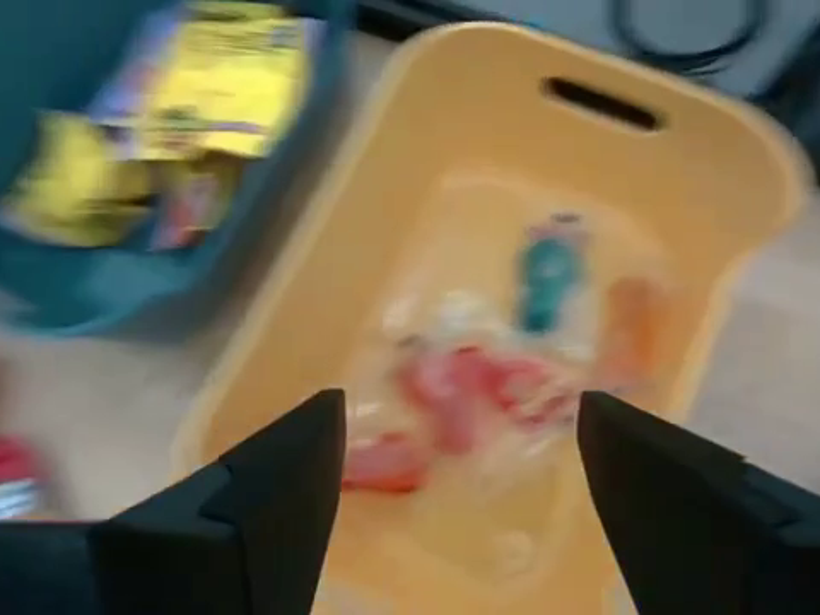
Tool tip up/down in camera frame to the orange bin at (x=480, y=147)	up
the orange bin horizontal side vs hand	right
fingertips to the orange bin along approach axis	6.7 inches
